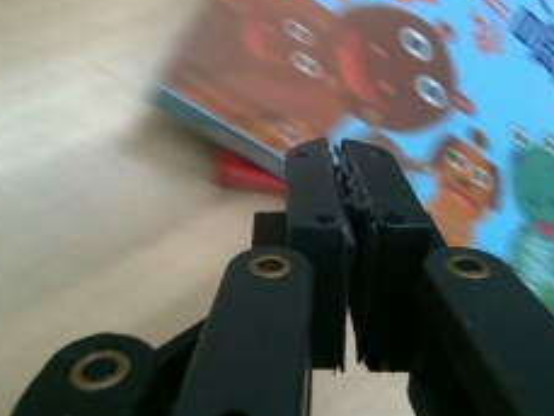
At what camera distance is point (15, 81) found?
0.416ft

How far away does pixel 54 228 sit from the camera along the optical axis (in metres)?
0.123

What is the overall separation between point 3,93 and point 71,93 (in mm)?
15

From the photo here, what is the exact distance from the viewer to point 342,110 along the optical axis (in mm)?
148

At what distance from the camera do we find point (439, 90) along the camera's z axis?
168 mm

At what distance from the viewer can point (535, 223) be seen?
0.173 m

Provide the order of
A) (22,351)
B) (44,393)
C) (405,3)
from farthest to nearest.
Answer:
(405,3) → (22,351) → (44,393)

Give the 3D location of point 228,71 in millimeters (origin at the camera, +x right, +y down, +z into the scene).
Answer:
(-13, -36, 137)

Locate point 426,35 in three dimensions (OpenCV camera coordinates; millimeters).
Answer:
(50, -58, 173)

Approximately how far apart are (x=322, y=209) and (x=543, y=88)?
15.0cm

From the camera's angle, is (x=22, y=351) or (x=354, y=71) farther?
(x=354, y=71)

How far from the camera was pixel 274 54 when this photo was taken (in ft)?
0.465

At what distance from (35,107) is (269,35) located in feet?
0.210

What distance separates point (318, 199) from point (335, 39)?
87mm

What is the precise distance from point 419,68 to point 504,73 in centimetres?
3.9

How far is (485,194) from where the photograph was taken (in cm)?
16.6

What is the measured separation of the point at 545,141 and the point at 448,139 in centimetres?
4.6

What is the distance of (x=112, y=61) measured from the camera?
0.139 m

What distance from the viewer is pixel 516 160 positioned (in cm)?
17.6

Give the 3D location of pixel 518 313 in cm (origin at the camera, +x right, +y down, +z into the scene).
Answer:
(2.9, 1.2, 6.3)

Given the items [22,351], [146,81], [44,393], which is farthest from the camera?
[146,81]

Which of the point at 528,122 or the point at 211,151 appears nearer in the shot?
the point at 211,151
